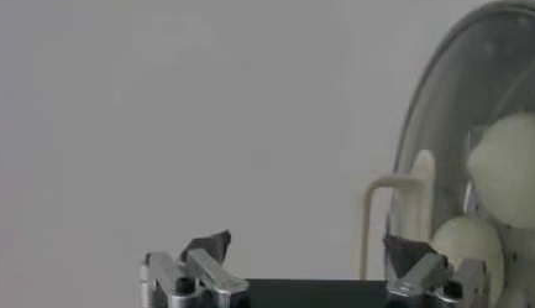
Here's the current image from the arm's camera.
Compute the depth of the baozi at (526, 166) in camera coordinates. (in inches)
10.4 inches
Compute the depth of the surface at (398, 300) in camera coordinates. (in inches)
6.1 inches
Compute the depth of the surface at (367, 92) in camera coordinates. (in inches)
22.5 inches
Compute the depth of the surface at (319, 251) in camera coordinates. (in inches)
22.6 inches
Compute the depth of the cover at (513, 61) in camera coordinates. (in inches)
10.8 inches
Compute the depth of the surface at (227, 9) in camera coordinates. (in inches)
22.6 inches
